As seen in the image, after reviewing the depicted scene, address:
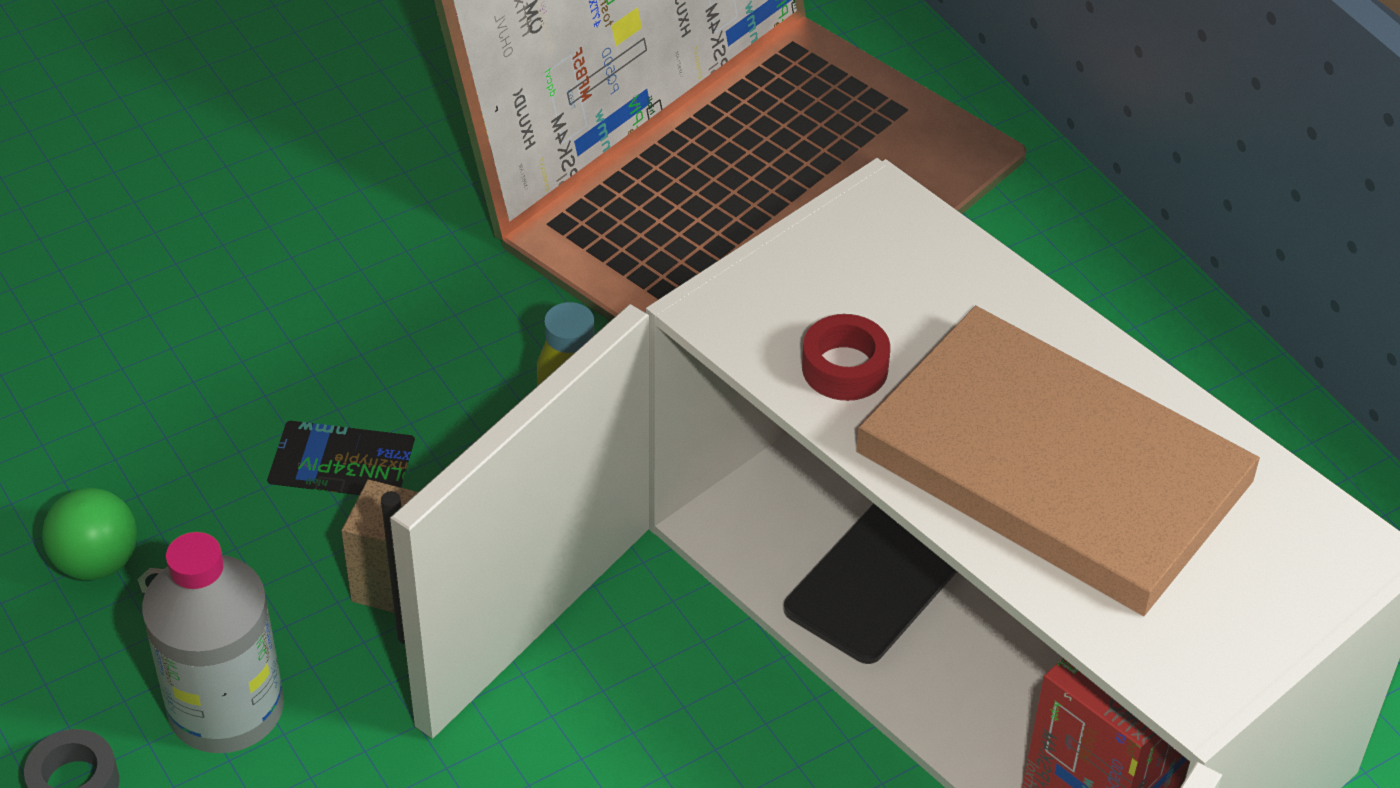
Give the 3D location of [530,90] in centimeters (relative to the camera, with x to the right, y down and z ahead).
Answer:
(-11.5, -20.6, 177.0)

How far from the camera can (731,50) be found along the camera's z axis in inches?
75.30

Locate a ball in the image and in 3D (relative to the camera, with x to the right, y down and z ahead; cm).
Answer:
(89, 534), at (-36.9, 8.5, 157.6)

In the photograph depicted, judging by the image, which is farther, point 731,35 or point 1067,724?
point 731,35

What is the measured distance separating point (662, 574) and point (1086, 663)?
0.364m

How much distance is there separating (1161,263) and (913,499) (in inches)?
18.75

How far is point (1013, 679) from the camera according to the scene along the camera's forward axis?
5.139ft

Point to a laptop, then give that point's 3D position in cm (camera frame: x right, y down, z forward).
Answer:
(683, 132), at (-1.2, -18.8, 187.4)

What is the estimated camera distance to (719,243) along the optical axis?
1.800 m

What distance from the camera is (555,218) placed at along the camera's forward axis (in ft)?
5.950

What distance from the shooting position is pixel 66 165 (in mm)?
1860

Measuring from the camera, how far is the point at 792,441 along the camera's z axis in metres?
1.688

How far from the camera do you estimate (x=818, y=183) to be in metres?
1.842

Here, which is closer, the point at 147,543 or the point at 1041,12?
the point at 147,543

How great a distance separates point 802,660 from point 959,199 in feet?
1.343

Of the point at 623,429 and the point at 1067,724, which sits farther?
the point at 623,429

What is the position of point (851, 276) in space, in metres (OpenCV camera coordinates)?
(0.088, -0.068, 1.519)

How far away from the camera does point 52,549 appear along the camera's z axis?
158.3 centimetres

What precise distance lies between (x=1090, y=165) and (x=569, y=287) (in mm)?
394
